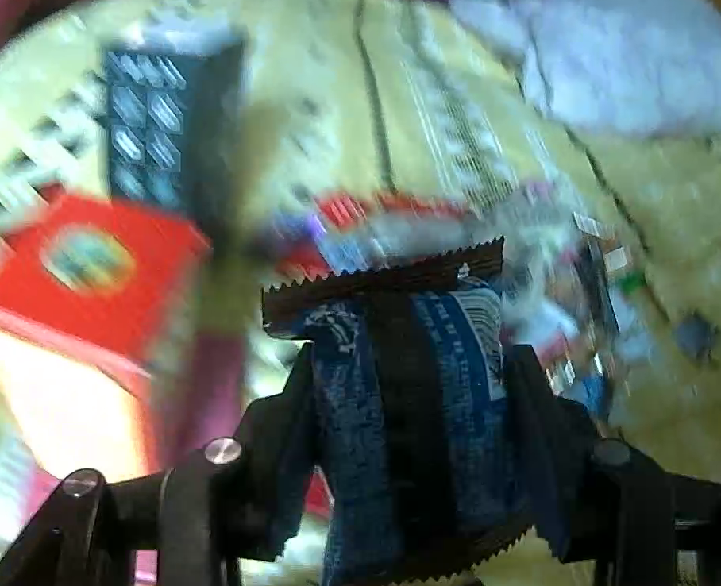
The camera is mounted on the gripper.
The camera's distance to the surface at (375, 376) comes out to 10 centimetres.
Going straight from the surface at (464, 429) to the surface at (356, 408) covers 2 centimetres.
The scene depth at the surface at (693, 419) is 35 centimetres.
